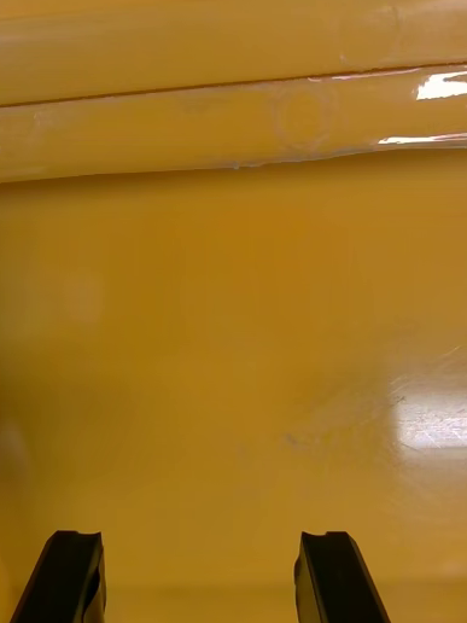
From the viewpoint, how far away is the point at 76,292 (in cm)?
18.4

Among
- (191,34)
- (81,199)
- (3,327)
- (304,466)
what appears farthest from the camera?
(304,466)

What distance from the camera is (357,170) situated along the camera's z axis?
6.57 inches

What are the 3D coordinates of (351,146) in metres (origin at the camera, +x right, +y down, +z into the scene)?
(0.026, -0.036, 0.105)

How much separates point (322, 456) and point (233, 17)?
18.3 centimetres

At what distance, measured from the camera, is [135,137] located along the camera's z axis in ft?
0.334

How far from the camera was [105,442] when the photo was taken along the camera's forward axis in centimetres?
21.6

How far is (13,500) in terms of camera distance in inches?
9.08

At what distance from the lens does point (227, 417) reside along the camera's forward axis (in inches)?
8.28

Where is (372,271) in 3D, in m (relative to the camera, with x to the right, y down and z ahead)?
(0.052, -0.015, 0.183)

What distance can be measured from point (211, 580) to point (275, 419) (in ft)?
0.368

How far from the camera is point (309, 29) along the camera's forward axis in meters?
0.094

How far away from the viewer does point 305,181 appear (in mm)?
168

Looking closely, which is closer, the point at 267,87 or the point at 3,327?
the point at 267,87

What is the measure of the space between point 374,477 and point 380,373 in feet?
0.189

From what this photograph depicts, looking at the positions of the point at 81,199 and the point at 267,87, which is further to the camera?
the point at 81,199

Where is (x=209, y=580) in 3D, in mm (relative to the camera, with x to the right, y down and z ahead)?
(-13, 146, 256)

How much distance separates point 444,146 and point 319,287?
85 mm

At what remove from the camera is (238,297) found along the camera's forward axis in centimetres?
18.6

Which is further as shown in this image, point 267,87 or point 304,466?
point 304,466

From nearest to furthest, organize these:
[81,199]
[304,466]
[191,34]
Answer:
[191,34]
[81,199]
[304,466]

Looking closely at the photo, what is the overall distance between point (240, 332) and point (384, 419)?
77 millimetres
